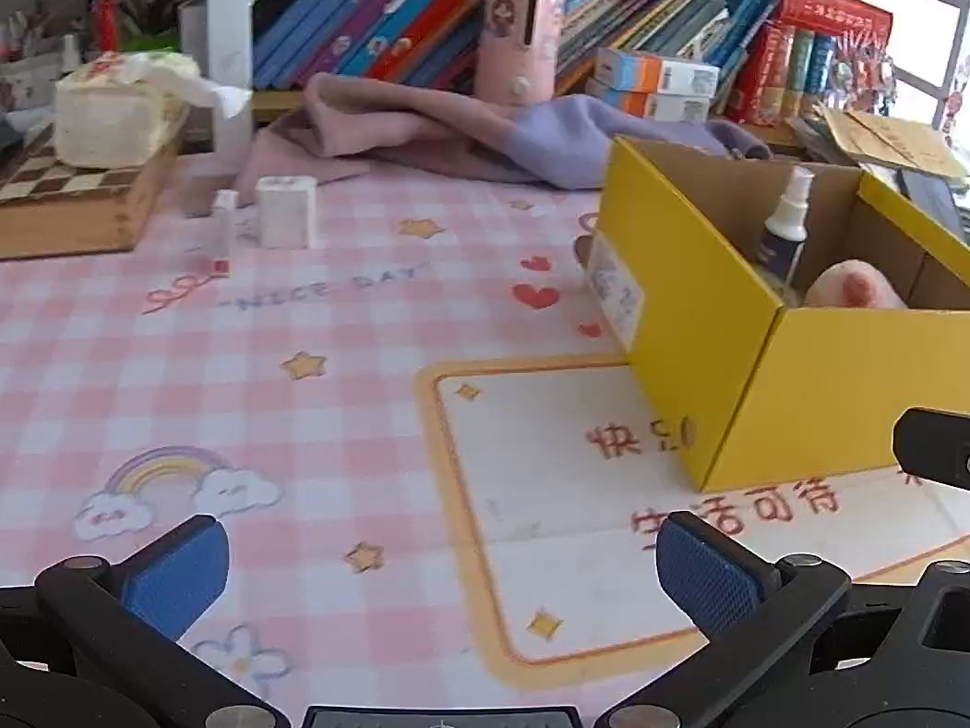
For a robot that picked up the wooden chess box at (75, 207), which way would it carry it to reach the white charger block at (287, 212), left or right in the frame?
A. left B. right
B
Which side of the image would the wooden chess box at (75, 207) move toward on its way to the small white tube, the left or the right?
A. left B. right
B
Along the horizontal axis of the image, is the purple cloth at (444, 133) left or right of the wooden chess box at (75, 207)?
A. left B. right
B
